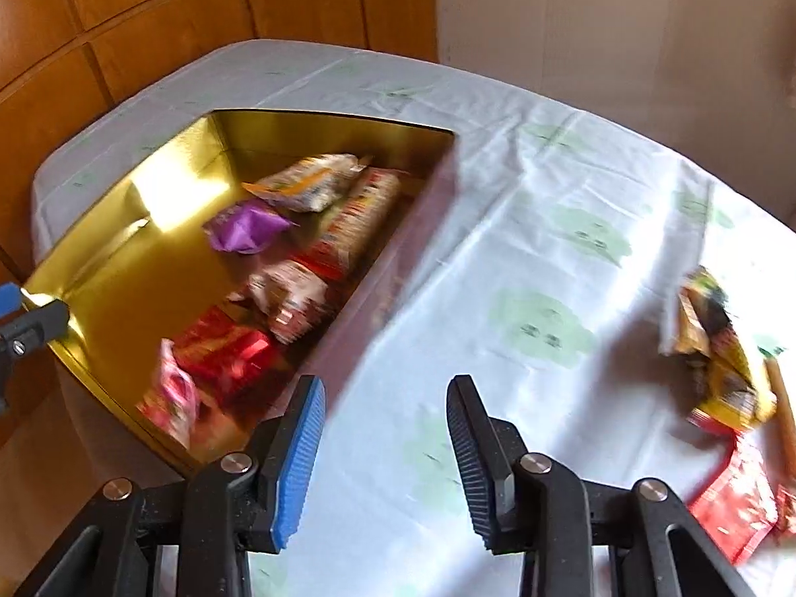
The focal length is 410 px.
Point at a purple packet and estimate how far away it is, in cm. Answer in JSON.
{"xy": [245, 228], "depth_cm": 27.4}
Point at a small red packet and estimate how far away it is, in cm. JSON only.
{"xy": [222, 353], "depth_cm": 21.0}
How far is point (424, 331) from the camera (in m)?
0.24
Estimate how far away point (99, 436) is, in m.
0.21
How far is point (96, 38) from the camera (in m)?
0.54
